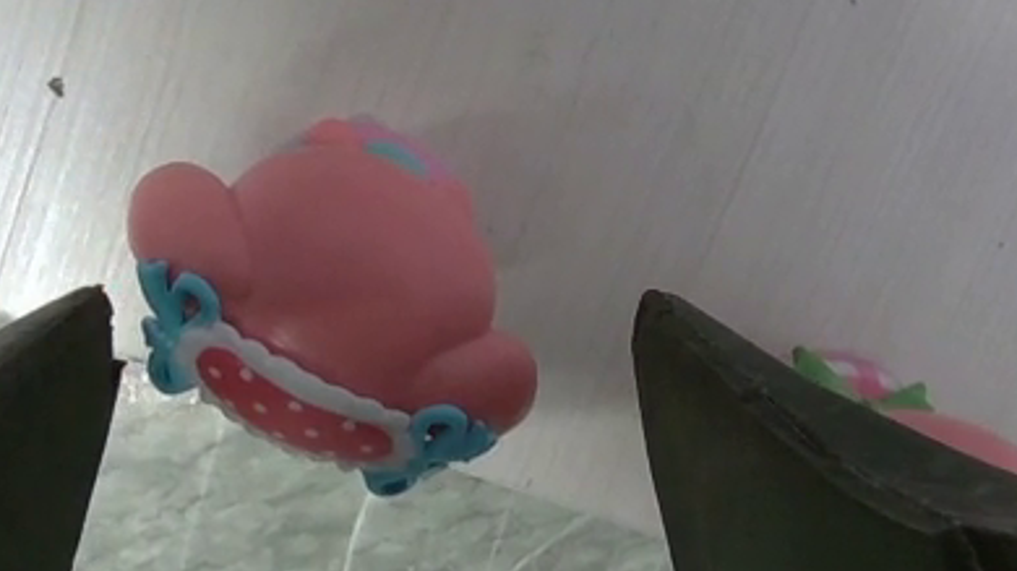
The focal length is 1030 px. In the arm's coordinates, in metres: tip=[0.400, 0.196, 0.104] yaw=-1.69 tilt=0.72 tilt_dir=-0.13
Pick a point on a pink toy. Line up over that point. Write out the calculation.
Pink toy: at (316, 288)
Going straight down, the gripper lands at: (371, 316)
Offset right in the image ≈ -0.005 m
Offset up in the image ≈ 0.010 m
Image right, in the arm's axes = (cos(yaw), sin(yaw)) = (cos(-1.69), sin(-1.69)) = (-0.119, -0.993)
Image up, in the arm's axes = (-sin(yaw), cos(yaw)) = (0.993, -0.119)
Move = offset right × image right + offset up × image up = -0.005 × (-0.119, -0.993) + 0.010 × (0.993, -0.119) = (0.011, 0.004) m
Goal = tip + move = (0.400, 0.196) + (0.011, 0.004) = (0.411, 0.200) m
Length of the move = √(0.011² + 0.004²) = 0.012 m
Lined up before moving (within 0.02 m)? 0.012 < 0.02, so yes
